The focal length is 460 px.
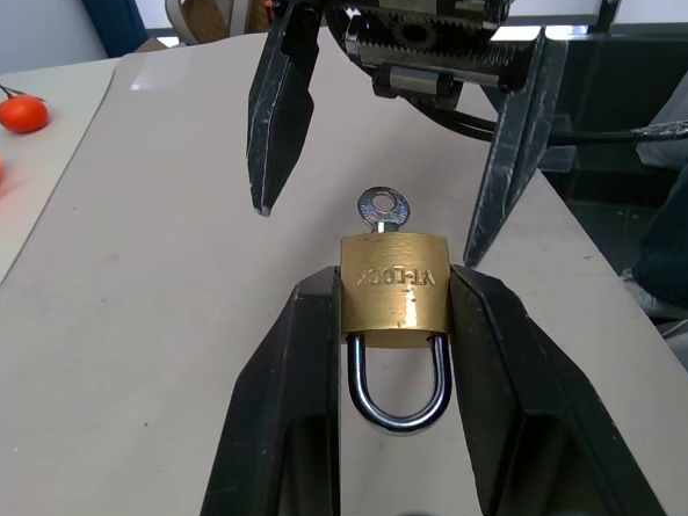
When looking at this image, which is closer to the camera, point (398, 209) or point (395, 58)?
point (398, 209)

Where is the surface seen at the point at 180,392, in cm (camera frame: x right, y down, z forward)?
(-8.4, 7.0, 23.7)

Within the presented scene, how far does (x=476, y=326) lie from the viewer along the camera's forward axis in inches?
3.16

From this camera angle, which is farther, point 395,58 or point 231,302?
point 231,302

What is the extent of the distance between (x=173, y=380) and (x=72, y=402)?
5.4 centimetres

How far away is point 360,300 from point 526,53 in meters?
0.091

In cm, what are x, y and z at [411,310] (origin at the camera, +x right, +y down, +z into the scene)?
(1.4, 1.1, 9.5)

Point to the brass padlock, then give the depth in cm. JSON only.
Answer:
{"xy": [393, 286], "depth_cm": 9.7}

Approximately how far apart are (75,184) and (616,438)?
0.433 meters

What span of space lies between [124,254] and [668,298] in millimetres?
940

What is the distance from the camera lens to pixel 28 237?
0.346 m

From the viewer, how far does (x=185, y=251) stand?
314 mm

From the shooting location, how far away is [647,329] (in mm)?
224

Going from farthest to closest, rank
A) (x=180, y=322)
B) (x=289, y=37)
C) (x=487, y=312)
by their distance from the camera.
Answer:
(x=180, y=322) > (x=289, y=37) > (x=487, y=312)

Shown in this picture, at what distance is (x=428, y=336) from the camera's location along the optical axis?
98mm

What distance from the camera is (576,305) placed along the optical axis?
0.241 m

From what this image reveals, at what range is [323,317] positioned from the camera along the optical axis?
78 mm

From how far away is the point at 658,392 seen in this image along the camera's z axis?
8.01 inches
